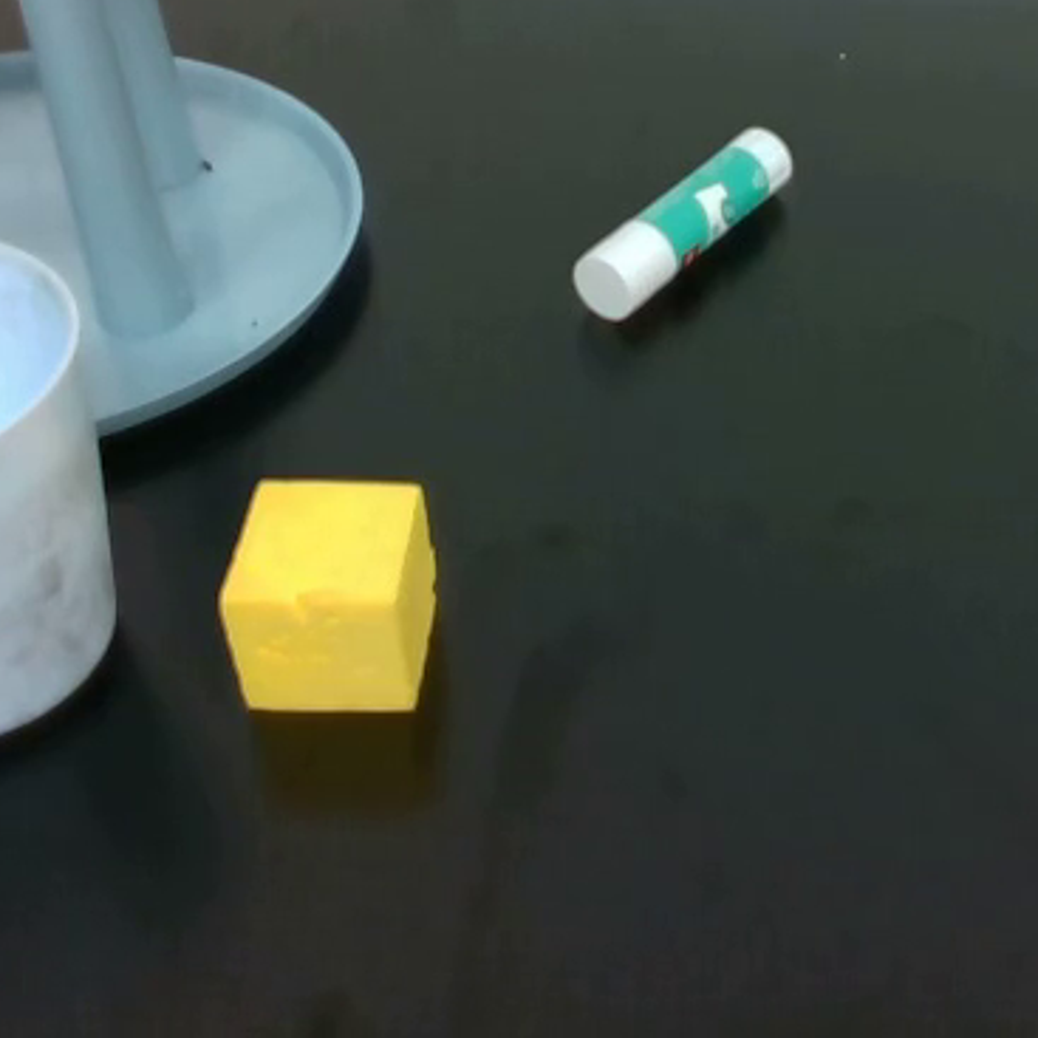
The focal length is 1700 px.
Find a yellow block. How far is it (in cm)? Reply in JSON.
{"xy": [332, 572], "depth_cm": 31.5}
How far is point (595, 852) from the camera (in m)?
0.31
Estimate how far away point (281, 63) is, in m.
0.50
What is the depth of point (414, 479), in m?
0.38
